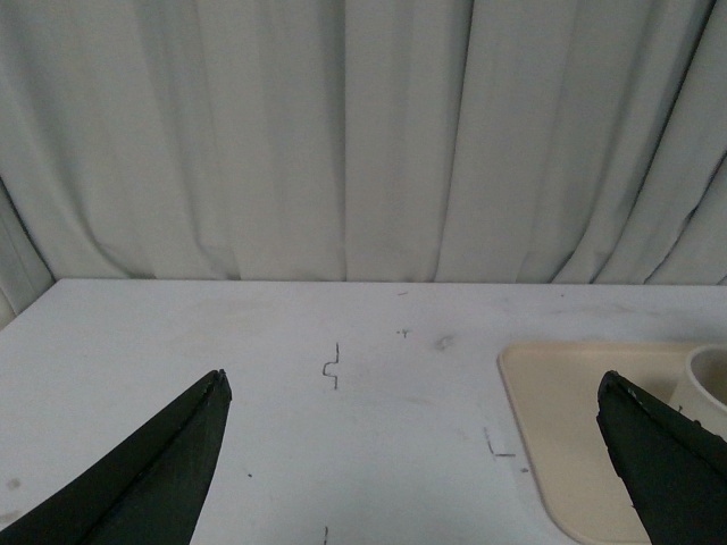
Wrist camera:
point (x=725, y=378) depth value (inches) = 15.2
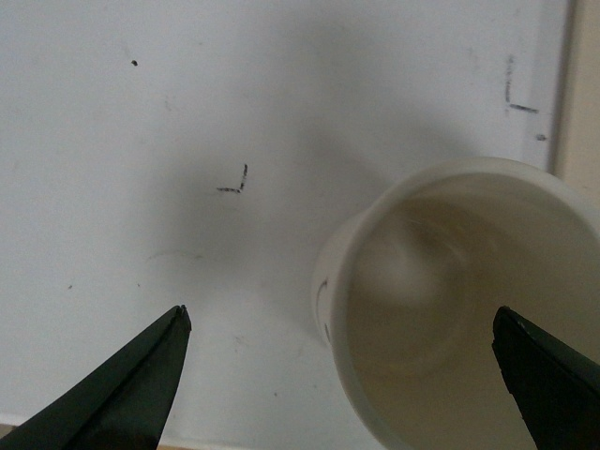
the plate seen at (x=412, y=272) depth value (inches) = 7.3
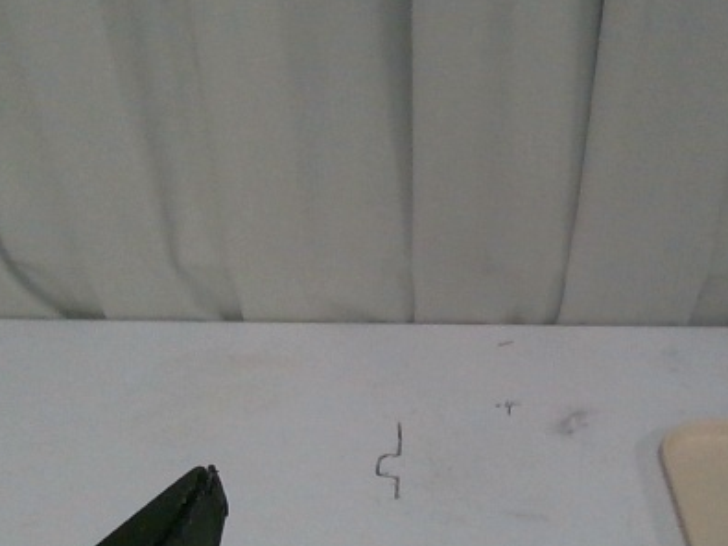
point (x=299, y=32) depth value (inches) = 18.8
